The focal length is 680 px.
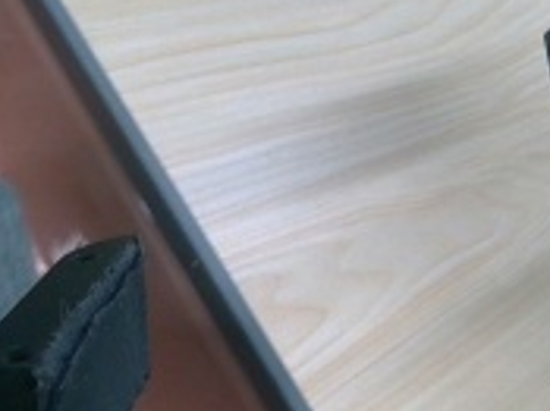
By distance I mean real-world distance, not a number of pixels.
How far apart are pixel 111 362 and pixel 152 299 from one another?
0.330 feet

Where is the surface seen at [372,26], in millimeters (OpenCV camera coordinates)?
(55, -99, 382)

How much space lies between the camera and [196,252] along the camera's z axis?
165 mm

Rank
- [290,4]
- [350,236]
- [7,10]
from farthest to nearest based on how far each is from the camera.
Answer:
1. [290,4]
2. [350,236]
3. [7,10]

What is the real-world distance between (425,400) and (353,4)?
0.222m

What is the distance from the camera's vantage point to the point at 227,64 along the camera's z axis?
32.5 cm

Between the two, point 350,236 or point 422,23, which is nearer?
point 350,236

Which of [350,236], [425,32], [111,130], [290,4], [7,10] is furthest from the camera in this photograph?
[425,32]

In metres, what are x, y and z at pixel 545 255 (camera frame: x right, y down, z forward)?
(0.140, 0.026, 0.346)

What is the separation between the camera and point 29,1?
0.625 feet

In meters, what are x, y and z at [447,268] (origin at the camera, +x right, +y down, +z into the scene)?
(0.082, 0.030, 0.316)

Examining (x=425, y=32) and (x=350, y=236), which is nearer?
(x=350, y=236)

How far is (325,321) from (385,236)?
56 millimetres

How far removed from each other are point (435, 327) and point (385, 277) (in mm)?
31

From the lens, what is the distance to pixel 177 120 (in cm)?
29.7

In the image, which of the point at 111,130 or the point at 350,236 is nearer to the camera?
the point at 111,130

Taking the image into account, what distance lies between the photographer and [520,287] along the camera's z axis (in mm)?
328

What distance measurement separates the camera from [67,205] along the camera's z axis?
0.212m

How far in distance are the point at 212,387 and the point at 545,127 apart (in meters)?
0.299

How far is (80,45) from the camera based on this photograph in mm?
181

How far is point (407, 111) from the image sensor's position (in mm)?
358

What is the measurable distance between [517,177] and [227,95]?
0.166m

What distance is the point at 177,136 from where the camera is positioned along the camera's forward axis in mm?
292
